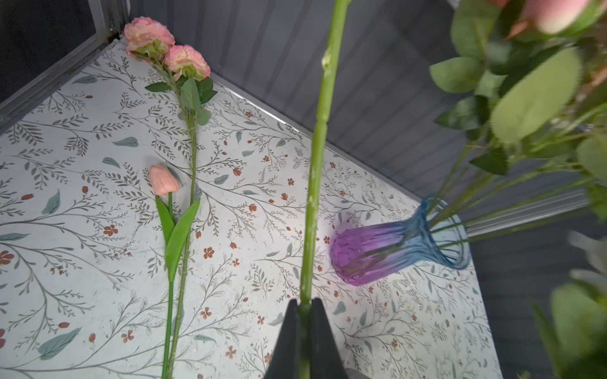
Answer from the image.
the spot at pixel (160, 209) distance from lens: 12.5 in.
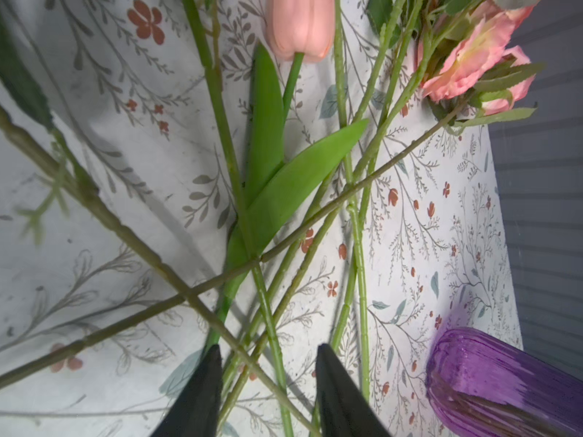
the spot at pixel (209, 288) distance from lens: 4.4 in.
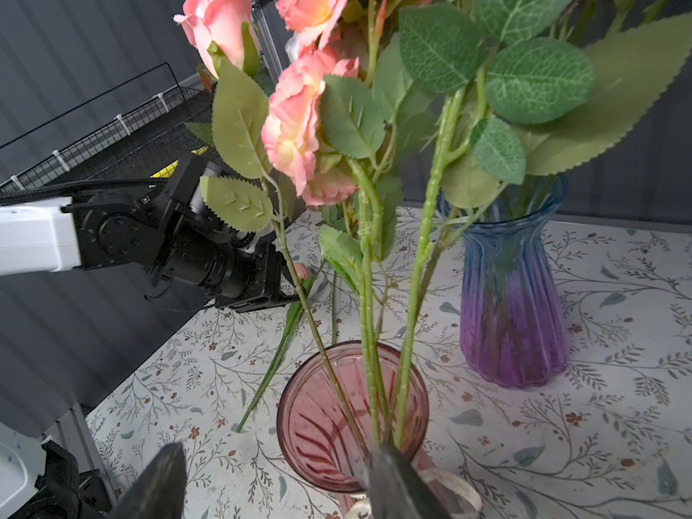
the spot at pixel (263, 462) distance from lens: 17.6 in.
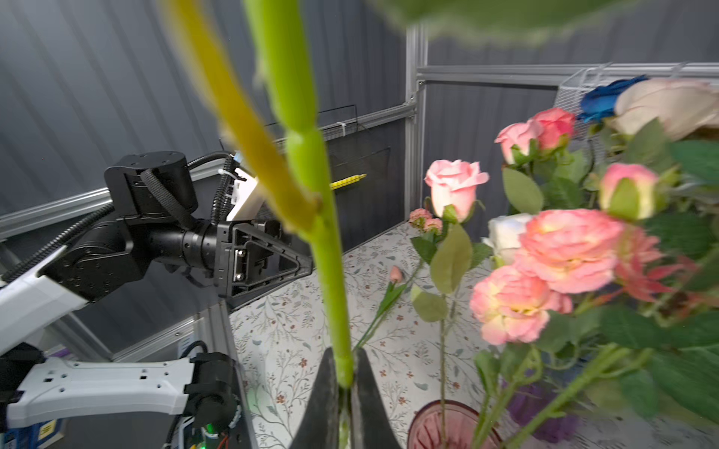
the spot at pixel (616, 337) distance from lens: 6.8 in.
